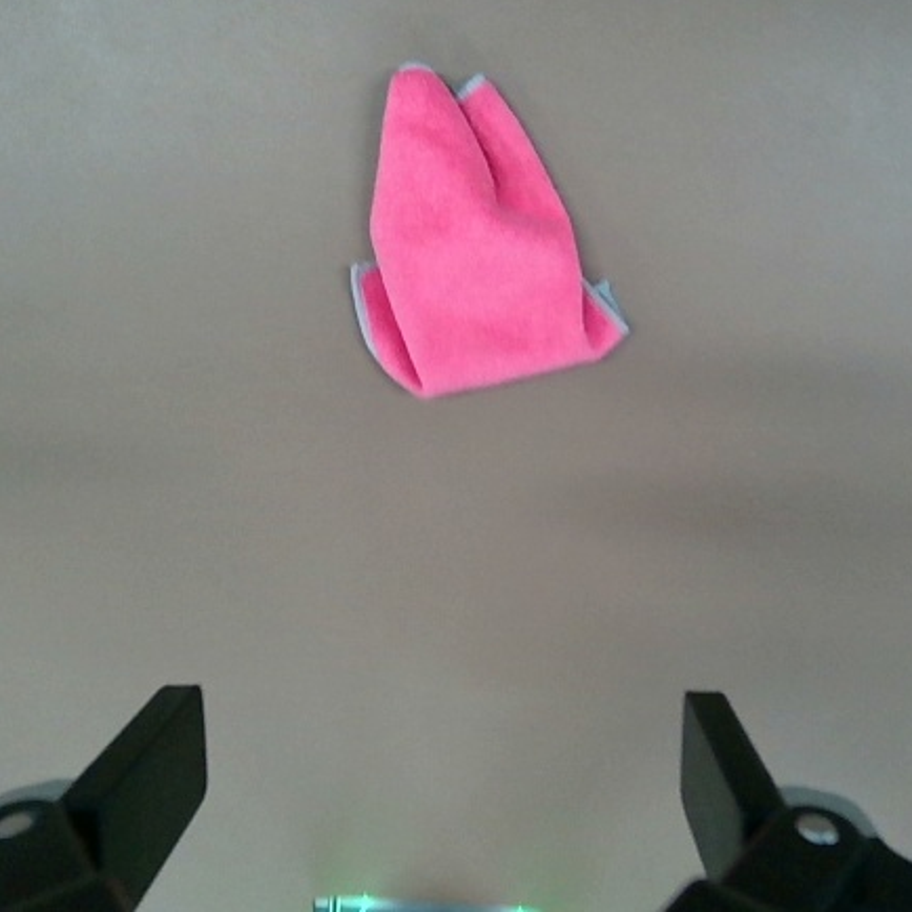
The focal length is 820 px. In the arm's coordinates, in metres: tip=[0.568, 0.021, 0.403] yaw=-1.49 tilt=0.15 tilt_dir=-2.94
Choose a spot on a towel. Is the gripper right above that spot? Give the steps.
Towel: at (473, 301)
Where the gripper would land: (472, 352)
Error right in the picture ≈ 0.002 m
Error up in the picture ≈ 0.034 m
Picture right, in the arm's axes = (cos(yaw), sin(yaw)) = (cos(-1.49), sin(-1.49)) = (0.081, -0.997)
Picture up, in the arm's axes = (-sin(yaw), cos(yaw)) = (0.997, 0.081)
Move = error right × picture right + error up × picture up = 0.002 × (0.081, -0.997) + 0.034 × (0.997, 0.081) = (0.034, 0.001) m
Goal = tip + move = (0.568, 0.021) + (0.034, 0.001) = (0.602, 0.022) m
Distance to move = √(0.034² + 0.001²) = 0.034 m
Lined up (within 0.02 m)? 0.034 ≥ 0.02, so no
